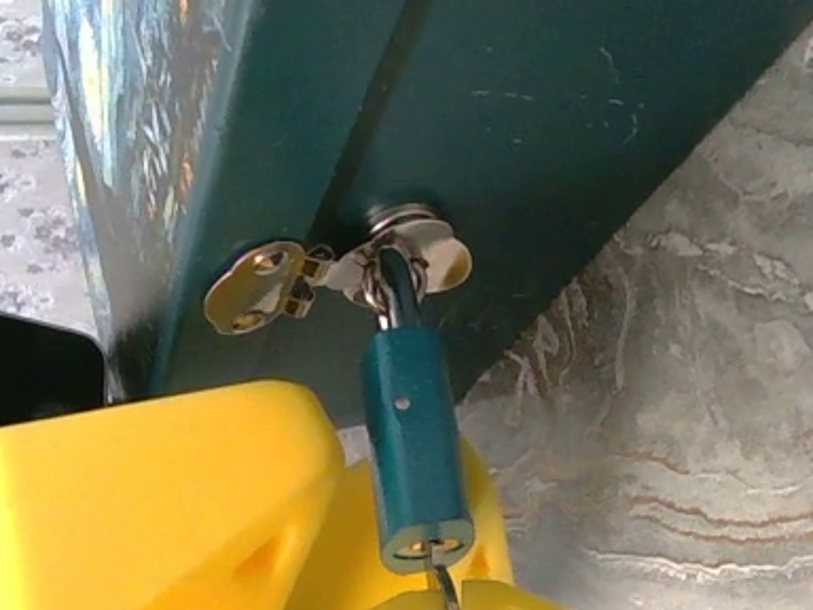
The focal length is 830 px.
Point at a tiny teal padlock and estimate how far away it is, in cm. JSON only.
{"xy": [424, 517], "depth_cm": 9.4}
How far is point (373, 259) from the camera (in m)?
0.109
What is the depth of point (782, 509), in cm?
11.9
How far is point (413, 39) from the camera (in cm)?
8.2
